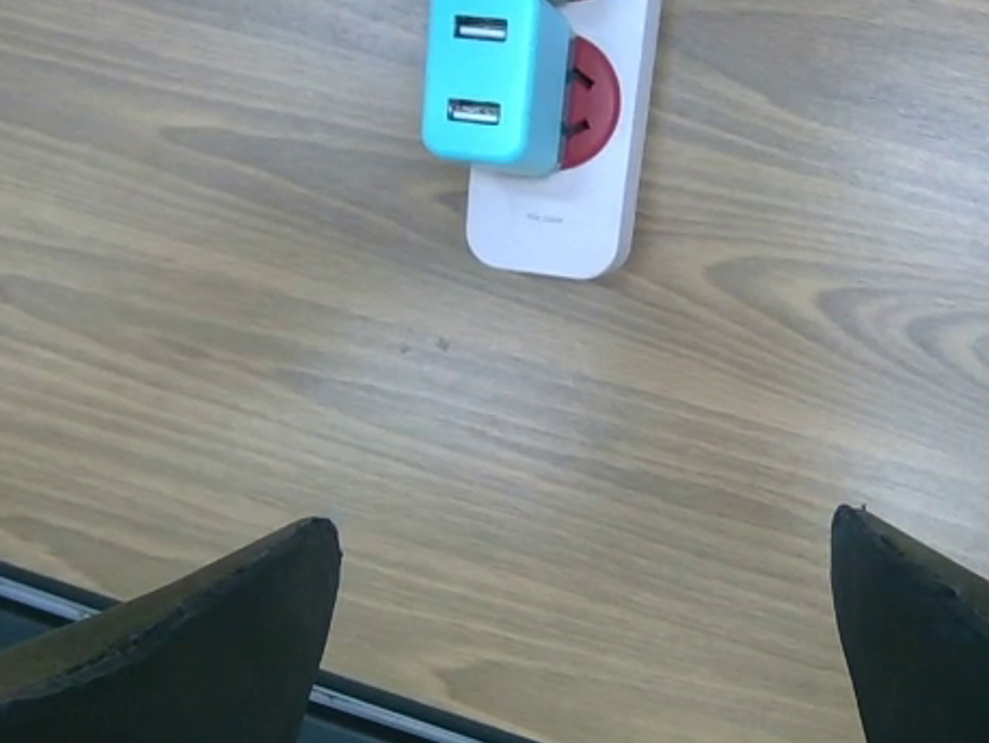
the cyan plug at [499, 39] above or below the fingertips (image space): above
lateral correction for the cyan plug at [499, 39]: left 2 cm
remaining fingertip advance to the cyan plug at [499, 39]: 11 cm
